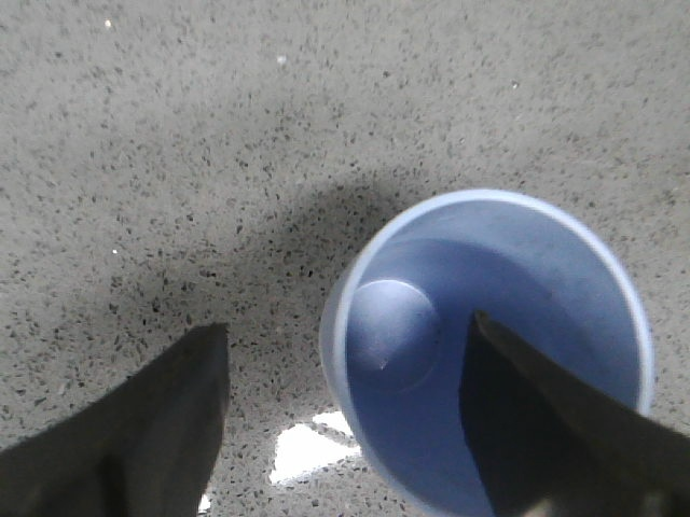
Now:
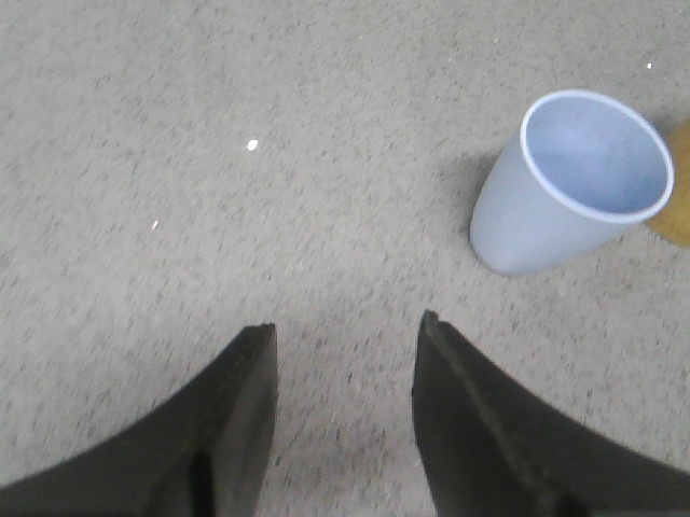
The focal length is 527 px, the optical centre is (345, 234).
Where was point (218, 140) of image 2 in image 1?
[229, 51]
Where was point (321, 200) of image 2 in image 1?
[382, 152]
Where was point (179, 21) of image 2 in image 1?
out of view
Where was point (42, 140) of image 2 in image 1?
out of view
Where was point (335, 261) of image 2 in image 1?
hidden
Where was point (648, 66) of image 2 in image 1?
out of view
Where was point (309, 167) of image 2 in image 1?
[365, 97]
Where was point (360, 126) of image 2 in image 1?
[439, 29]
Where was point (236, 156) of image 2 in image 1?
[258, 79]
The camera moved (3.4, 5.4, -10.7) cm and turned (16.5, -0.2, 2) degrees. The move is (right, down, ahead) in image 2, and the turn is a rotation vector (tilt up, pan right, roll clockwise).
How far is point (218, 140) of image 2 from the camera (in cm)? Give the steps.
In image 1: (229, 51)
Lens distortion: small
Without the rotation = (229, 51) rotated by (-16.5, 0.2, -2) degrees = (234, 213)
Shift in y = 213 − 140 = 73 px
Pixels from centre = 213 − 234 = -21 px
Depth = (focal length × move down − pixels from centre × move ahead) ÷ shift = (527 × 5.4 − (-21) × (-10.7)) ÷ 73 = (2845.8 − 224.7) ÷ 73 = 2621.1 ÷ 73 = 35.9 cm
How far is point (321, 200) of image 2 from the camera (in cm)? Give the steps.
In image 1: (382, 152)
Lens distortion: small
Without the rotation = (382, 152) rotated by (-16.5, 0.2, -2) degrees = (384, 304)
Shift in y = 304 − 200 = 104 px
Pixels from centre = 304 − 234 = 70 px
Depth = (focal length × move down − pixels from centre × move ahead) ÷ shift = (527 × 5.4 − 70 × (-10.7)) ÷ 104 = (2845.8 − (-749)) ÷ 104 = 3594.8 ÷ 104 = 34.6 cm
